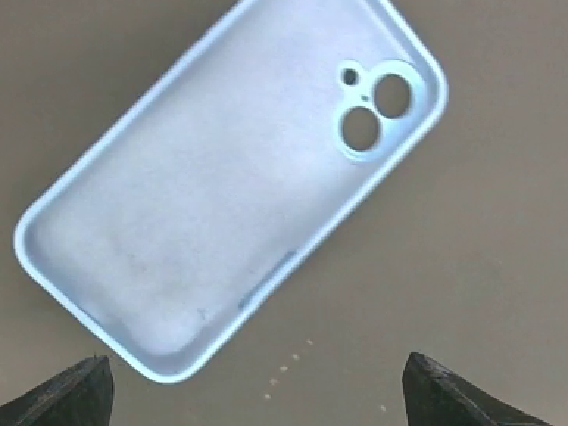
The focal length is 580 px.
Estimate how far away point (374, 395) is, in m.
0.228
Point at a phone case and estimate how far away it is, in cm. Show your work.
Position in the image: (236, 164)
Edge pixels: (81, 320), (395, 9)
Apparent size = √((395 − 81)² + (320 − 9)²) = 442 px
Physical size ≈ 15.1 cm
Depth = focal length × physical size / apparent size = 580 × 15.1 / 442 = 19.8 cm
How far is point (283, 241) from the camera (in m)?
0.206
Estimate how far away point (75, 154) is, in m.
0.191
